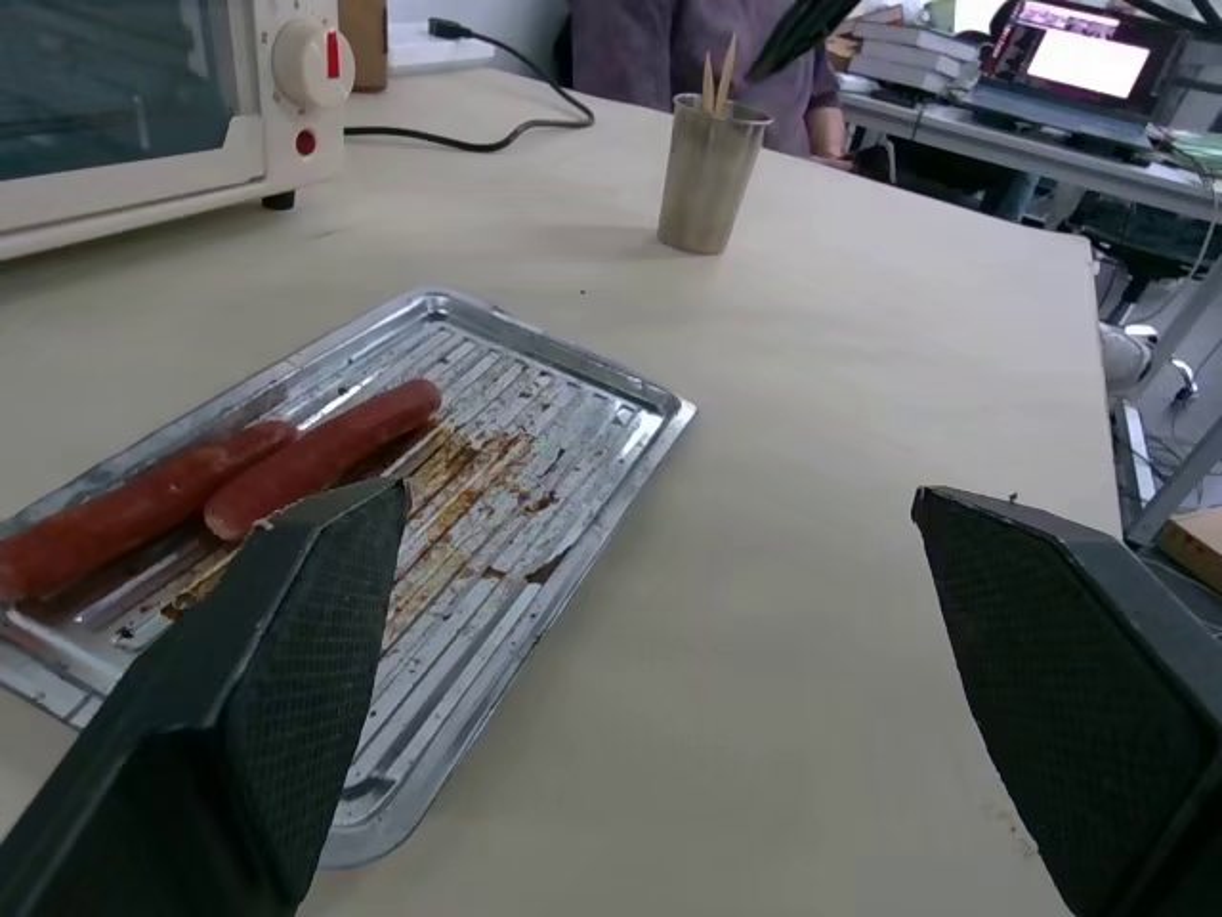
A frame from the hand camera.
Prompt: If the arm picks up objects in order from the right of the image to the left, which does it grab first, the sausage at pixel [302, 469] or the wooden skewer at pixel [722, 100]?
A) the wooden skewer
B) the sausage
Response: A) the wooden skewer

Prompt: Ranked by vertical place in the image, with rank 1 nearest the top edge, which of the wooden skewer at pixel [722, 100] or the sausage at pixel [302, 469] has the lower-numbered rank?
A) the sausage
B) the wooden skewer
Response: B) the wooden skewer

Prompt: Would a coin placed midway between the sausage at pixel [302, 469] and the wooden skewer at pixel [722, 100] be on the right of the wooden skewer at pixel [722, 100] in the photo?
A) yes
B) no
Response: B) no

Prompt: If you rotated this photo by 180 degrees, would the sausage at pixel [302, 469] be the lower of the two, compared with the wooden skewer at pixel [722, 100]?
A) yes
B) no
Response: B) no

